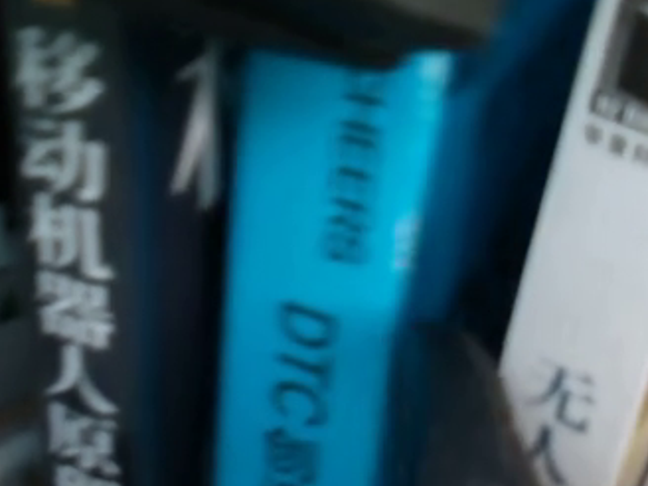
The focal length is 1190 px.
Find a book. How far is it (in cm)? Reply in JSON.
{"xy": [115, 91], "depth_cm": 10.2}
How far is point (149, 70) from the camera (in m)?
0.102
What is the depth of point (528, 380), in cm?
11.1
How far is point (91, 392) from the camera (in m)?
0.118
